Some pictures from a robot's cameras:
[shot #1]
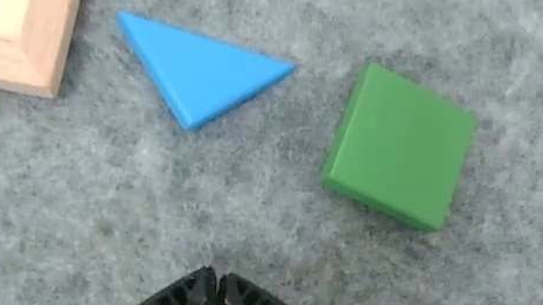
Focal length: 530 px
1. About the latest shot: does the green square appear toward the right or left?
right
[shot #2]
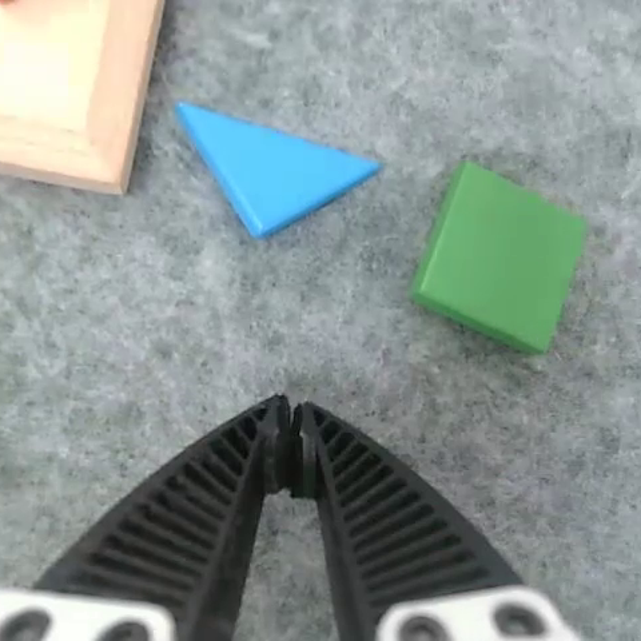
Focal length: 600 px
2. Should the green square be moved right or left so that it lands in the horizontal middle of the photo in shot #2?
left
